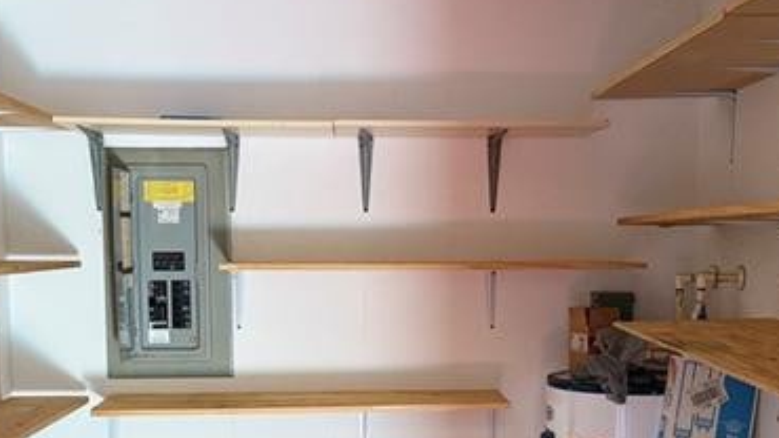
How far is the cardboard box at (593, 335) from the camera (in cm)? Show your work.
Edge pixels: (588, 305), (588, 370)
True span ~ 20.6 cm
Span in the image = 370 - 305 = 65 px
Focal length ~ 940 px
Depth = focal length * true span / span in the image = 940 * 20.6 / 65 = 297.9 cm
